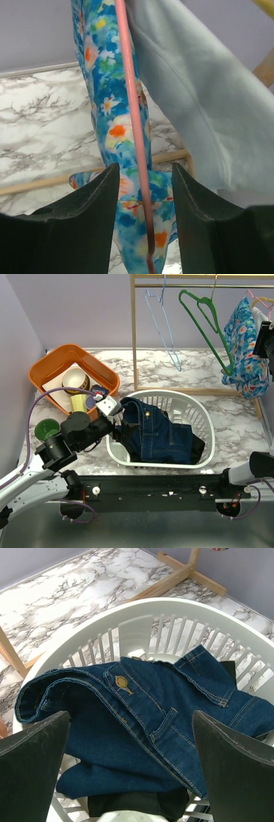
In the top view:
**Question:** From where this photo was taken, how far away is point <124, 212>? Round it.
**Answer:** 17 cm

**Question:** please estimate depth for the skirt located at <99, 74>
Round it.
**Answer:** 21 cm

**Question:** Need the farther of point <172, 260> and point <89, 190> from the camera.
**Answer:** point <172, 260>

